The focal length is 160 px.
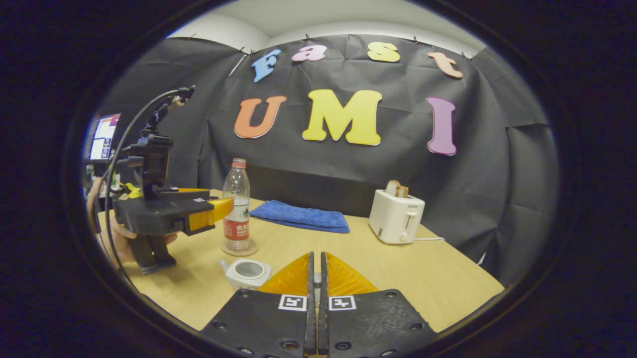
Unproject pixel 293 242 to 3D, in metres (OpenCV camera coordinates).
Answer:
(-0.070, 0.189, 0.406)

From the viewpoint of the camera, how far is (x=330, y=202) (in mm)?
699

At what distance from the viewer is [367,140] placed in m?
0.630

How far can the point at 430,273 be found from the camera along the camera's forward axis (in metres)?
0.242

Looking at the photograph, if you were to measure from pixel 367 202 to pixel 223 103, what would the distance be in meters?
1.202

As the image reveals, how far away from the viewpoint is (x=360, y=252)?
0.378 m

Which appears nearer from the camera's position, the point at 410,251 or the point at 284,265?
the point at 284,265

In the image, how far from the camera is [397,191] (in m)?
0.494

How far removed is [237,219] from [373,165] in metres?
0.541

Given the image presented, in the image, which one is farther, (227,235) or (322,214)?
(322,214)

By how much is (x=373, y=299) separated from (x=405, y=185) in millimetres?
629

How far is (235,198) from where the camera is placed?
0.925ft

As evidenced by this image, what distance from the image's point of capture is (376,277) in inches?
10.36

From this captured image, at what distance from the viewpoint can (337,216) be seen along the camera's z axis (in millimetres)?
623

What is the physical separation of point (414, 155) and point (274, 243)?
61.9 centimetres

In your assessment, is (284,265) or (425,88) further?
(425,88)

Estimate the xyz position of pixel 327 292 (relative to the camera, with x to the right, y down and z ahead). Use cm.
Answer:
(0.5, 7.7, 7.6)

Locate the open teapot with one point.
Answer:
(247,272)
